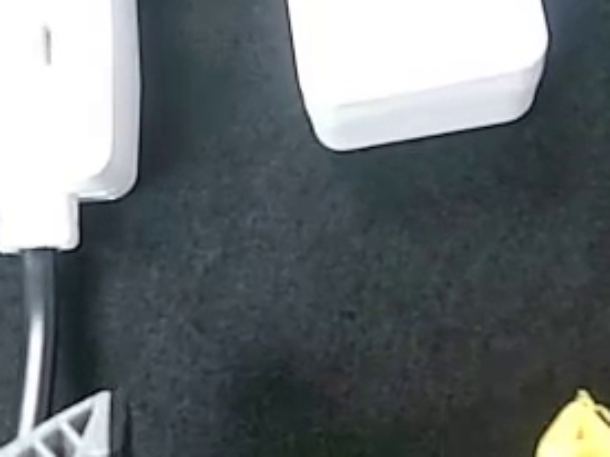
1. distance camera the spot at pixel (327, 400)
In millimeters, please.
Roughly 140 millimeters
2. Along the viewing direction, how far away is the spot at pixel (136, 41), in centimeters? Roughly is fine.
Roughly 14 centimeters
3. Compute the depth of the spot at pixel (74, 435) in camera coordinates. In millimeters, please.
Roughly 113 millimeters
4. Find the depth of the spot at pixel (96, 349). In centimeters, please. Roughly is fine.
Roughly 14 centimeters
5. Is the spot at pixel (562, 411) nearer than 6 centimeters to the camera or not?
No
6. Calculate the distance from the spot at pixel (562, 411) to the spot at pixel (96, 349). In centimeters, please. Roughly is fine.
Roughly 6 centimeters
